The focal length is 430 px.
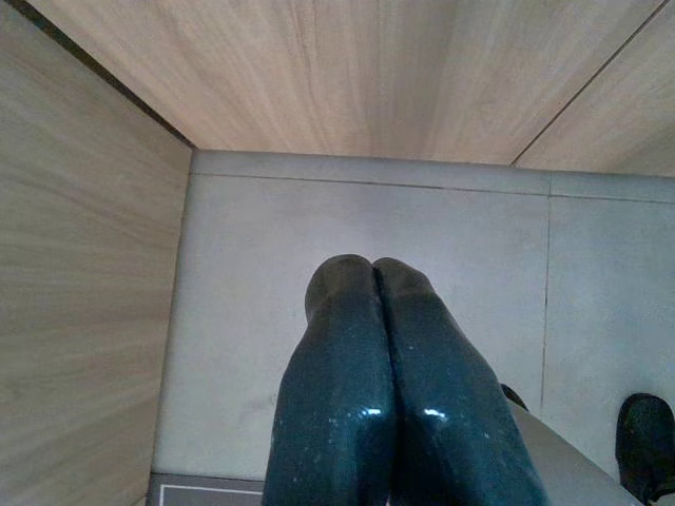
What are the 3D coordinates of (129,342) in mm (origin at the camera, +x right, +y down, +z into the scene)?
(-293, 127, 576)

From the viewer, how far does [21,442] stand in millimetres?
412

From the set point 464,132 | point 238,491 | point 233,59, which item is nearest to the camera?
point 233,59

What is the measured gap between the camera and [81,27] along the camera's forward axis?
0.368m

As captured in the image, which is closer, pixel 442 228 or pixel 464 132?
pixel 464 132

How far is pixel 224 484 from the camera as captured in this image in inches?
26.34

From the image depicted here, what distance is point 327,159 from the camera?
69.3 cm

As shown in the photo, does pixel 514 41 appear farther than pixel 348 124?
No

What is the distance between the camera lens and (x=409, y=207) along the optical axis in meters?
0.682

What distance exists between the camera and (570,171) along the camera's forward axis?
66.2 centimetres

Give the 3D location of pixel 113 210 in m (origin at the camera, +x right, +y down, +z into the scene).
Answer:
(-0.278, -0.049, 0.508)

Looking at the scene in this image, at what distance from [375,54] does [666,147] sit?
1.324 feet

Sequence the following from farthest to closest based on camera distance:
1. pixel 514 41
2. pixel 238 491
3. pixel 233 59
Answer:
pixel 238 491, pixel 233 59, pixel 514 41

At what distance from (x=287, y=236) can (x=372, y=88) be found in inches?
12.48

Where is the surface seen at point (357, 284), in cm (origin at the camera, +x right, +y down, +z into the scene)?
(0.3, 0.6, 7.6)

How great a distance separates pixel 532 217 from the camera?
665 mm

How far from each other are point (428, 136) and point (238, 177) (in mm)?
322

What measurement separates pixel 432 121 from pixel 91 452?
58.9 centimetres

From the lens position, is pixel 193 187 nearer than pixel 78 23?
No

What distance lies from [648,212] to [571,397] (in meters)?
0.314

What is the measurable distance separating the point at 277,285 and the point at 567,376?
1.566 feet

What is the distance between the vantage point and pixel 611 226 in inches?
25.79

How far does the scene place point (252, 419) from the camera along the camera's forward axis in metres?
0.677
